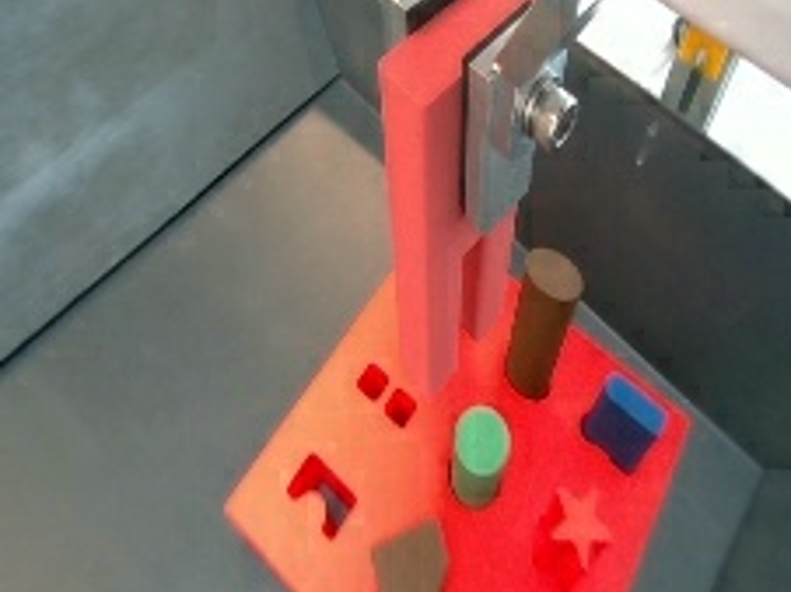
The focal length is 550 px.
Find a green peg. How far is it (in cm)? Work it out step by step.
Location: (481, 453)
Opposite edges: (453, 458), (509, 458)
Size in the image = 509 - 453 = 56 px
Real size: about 3.3 cm
Distance = focal length * real size / size in the image = 550 * 3.3 / 56 = 32.4 cm
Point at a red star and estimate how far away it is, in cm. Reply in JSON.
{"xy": [579, 527], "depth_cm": 30.6}
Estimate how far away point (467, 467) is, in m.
0.32
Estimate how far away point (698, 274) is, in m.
0.40
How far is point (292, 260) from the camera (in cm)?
49.8
